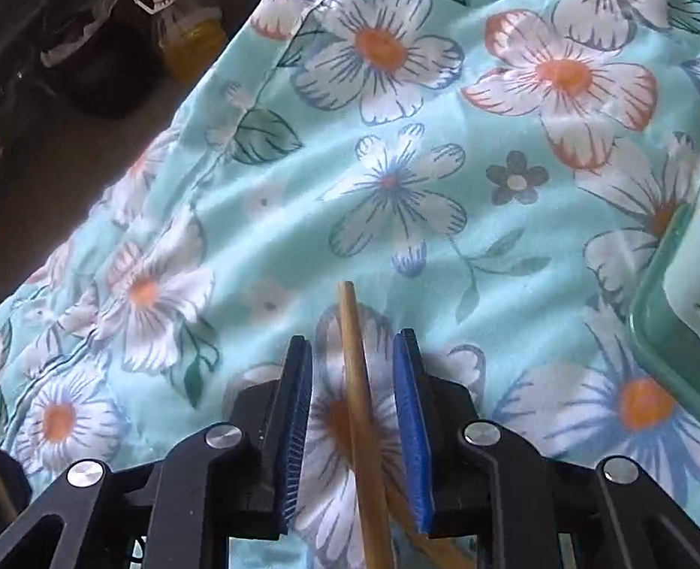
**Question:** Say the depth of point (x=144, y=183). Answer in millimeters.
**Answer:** 192 mm

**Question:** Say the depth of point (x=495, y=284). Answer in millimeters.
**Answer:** 120 mm

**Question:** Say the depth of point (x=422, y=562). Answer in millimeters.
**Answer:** 100 mm

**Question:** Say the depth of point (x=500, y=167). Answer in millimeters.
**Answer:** 127 mm

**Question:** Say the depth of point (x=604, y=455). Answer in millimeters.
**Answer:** 94 mm

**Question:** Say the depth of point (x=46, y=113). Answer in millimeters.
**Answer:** 1159 mm

